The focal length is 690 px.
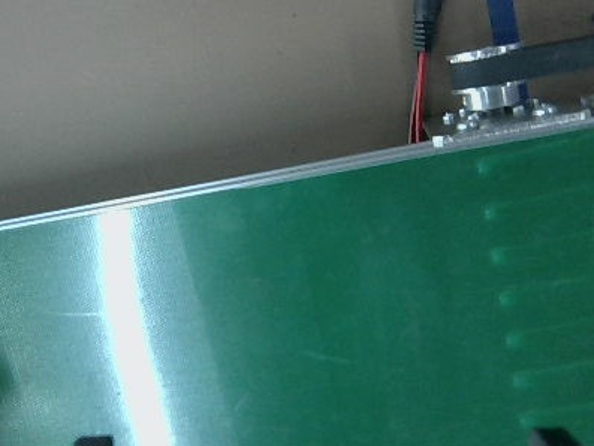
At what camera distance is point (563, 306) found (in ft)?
0.770

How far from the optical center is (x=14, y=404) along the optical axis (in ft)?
0.870

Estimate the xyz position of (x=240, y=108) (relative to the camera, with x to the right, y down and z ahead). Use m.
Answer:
(-0.025, -0.049, 0.296)

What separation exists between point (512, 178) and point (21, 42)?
0.706 ft

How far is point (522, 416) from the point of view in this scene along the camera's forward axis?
244mm

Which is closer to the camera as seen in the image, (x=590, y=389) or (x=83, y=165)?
(x=590, y=389)

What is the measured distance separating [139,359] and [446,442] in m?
0.114

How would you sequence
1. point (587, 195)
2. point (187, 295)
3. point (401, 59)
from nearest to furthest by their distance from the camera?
point (587, 195), point (187, 295), point (401, 59)

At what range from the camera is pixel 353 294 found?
0.241 meters

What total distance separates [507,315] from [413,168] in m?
0.059

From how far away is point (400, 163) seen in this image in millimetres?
228

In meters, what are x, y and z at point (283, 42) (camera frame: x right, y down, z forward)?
(-0.006, -0.076, 0.288)

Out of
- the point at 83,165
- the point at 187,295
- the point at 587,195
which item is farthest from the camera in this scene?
the point at 83,165

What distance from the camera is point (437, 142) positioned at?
0.743 ft

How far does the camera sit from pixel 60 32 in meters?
0.296

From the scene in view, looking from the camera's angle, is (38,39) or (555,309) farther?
(38,39)

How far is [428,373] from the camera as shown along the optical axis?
9.64 inches

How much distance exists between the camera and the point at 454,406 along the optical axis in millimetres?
246

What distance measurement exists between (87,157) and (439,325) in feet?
0.558

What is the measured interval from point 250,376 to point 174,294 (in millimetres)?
41

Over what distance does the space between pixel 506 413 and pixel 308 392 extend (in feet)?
0.224

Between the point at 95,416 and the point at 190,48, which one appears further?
the point at 190,48

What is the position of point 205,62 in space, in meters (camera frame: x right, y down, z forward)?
(-0.039, -0.069, 0.293)
